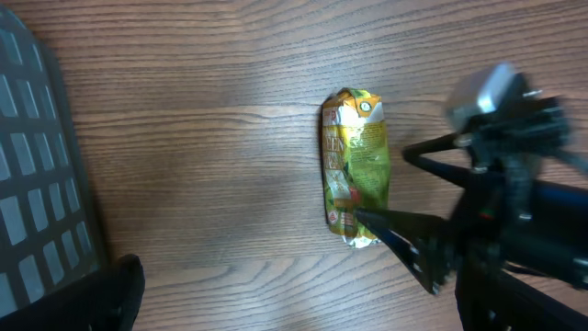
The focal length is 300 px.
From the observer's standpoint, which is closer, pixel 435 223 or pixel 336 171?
pixel 435 223

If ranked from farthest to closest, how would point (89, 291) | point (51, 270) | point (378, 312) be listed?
point (378, 312) > point (51, 270) > point (89, 291)

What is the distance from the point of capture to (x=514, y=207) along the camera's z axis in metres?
0.175

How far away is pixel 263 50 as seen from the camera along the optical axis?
28.5 centimetres

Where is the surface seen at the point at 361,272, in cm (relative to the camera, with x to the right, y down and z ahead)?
(7.3, 11.7, 32.9)

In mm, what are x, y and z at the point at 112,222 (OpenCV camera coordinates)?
(-178, 54, 287)

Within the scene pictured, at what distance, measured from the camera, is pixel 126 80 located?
27.3 cm

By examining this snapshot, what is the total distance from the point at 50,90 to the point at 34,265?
0.473ft

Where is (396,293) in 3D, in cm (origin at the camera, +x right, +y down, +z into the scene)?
(11.5, 14.5, 33.8)

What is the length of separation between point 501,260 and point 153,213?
0.286 meters

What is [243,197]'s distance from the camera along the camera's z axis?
30.1 centimetres

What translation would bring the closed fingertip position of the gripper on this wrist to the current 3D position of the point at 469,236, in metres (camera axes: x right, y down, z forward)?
(0.109, 0.010, 0.088)

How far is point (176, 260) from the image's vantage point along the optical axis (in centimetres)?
30.1

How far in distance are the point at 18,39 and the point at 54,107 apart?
52 millimetres

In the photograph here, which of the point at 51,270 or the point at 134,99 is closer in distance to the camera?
the point at 51,270

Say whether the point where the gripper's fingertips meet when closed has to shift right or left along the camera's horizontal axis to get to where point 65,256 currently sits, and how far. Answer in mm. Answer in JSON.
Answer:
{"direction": "left", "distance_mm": 162}

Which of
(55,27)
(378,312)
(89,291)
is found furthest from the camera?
(378,312)

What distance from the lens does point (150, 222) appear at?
29.2cm

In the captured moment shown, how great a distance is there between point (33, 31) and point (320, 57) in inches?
10.06

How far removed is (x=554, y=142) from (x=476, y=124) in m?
0.042

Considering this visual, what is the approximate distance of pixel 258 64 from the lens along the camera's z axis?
0.287 m

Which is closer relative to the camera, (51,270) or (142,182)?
(51,270)

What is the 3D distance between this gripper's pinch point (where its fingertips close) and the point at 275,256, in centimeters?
22.8

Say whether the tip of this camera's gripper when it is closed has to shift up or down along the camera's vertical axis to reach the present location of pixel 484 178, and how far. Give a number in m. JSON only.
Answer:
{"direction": "up", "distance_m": 0.026}

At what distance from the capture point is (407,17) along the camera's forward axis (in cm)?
29.9

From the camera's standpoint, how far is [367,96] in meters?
0.258

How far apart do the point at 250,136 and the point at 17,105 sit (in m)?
0.170
